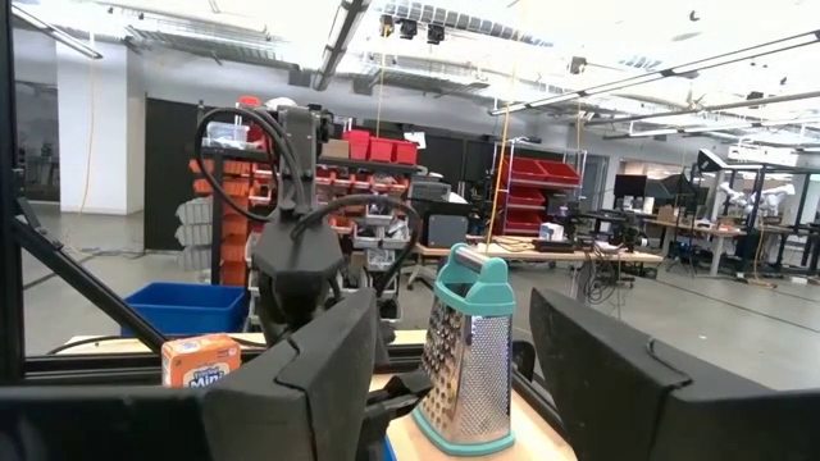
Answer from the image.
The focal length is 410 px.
If the teal handle were reflected across the gripper in the camera view, which side of the gripper would it end up on, left or right?
left
If the gripper's shell got scuffed by the teal handle, which side, left or right in the camera's view, would the scuff least likely be on?
left
